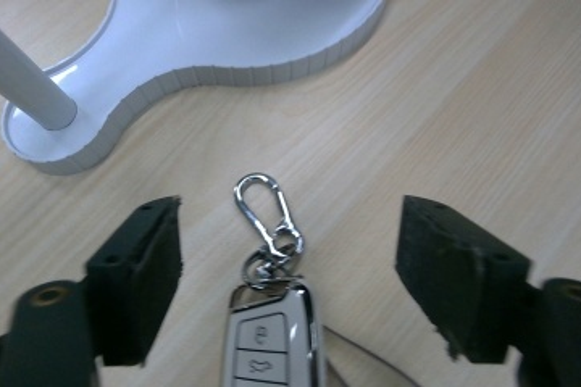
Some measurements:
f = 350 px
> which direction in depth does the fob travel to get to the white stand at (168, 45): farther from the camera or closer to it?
Farther
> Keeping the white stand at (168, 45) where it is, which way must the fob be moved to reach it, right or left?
Left
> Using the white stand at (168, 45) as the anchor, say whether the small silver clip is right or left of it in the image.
Right
